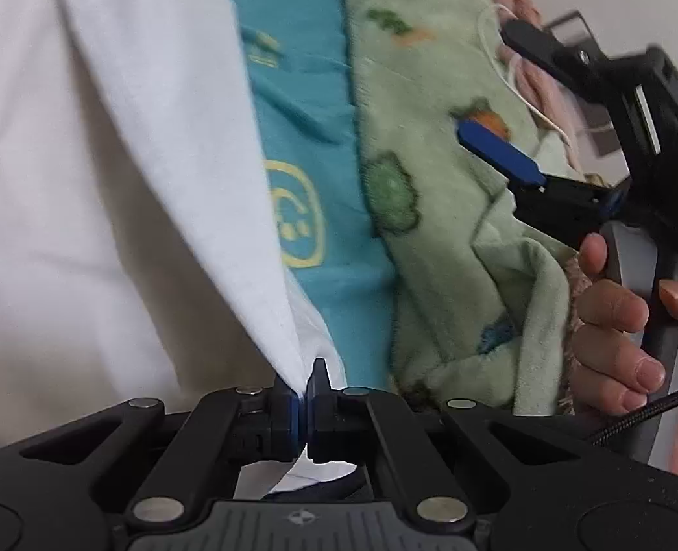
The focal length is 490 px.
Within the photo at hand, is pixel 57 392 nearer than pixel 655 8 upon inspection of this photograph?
Yes

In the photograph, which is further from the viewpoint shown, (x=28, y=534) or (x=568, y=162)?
(x=568, y=162)

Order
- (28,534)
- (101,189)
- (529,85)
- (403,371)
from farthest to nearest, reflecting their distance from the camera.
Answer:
(529,85) > (403,371) > (101,189) > (28,534)

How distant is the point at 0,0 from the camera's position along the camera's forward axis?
0.548ft

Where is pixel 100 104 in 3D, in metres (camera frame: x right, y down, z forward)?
(-0.112, -0.081, 0.200)

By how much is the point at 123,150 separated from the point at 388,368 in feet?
0.843

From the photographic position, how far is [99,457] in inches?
2.78

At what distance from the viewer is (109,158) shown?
0.199m

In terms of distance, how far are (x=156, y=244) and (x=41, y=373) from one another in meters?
0.079

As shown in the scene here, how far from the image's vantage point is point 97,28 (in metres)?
0.199

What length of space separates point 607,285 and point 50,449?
0.745 ft

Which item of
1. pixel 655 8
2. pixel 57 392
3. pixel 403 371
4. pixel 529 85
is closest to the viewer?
pixel 57 392

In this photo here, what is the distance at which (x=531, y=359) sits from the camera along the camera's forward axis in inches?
14.80

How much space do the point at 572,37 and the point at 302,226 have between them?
27.09 inches

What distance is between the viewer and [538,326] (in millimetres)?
379

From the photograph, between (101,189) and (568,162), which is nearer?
(101,189)

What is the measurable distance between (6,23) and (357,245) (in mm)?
294

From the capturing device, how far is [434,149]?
42.3cm

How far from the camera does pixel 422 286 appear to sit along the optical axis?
15.69 inches

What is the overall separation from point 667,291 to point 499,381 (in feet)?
0.674

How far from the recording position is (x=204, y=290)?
0.219m

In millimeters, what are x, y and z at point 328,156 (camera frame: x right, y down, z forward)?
(-8, -101, 404)

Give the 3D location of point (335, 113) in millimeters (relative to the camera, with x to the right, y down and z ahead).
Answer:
(-2, -139, 403)
